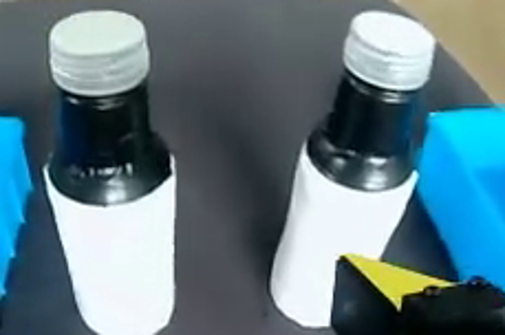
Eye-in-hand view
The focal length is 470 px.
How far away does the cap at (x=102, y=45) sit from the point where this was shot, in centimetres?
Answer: around 17.3 centimetres
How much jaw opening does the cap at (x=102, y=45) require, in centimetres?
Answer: around 3.9 centimetres
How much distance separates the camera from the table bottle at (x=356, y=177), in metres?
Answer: around 0.206 metres
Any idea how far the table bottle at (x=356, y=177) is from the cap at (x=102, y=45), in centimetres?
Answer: around 12.9 centimetres
